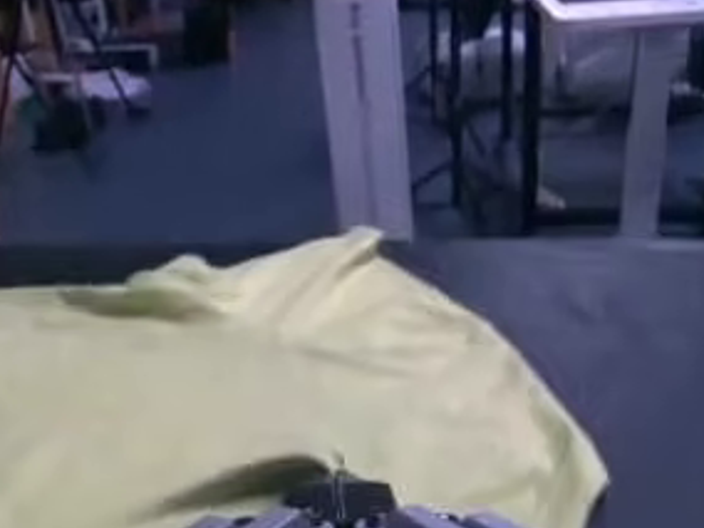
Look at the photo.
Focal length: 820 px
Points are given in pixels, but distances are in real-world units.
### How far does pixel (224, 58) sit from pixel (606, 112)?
2.63 m

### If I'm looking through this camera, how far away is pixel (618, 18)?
1.20 m

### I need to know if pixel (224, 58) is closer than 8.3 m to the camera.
yes

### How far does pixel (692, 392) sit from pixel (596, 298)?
0.10 m

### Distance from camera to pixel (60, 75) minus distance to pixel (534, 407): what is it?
4.00 m

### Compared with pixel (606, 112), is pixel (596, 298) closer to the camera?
yes

